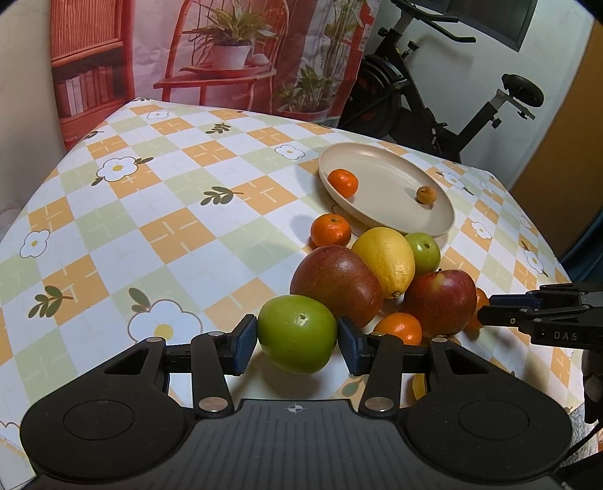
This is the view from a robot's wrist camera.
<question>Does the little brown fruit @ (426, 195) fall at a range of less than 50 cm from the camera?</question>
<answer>Yep.</answer>
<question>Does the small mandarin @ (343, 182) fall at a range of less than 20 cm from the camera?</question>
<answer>Nope.</answer>
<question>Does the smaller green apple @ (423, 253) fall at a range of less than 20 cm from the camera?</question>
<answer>Nope.</answer>
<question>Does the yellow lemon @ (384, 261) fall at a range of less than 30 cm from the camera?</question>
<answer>Yep.</answer>
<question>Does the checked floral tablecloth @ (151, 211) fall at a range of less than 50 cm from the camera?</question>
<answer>Yep.</answer>
